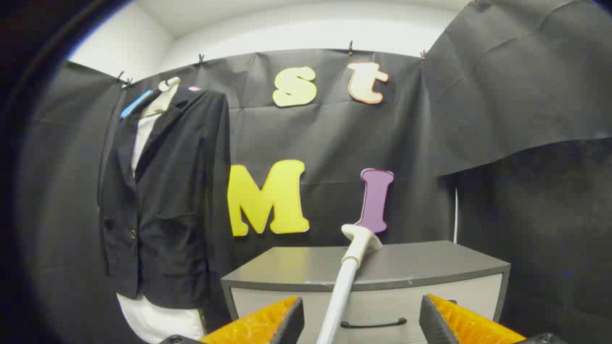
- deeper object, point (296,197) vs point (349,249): Point (296,197)
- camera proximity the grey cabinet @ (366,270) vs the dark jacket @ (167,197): The grey cabinet
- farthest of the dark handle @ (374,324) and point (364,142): Point (364,142)
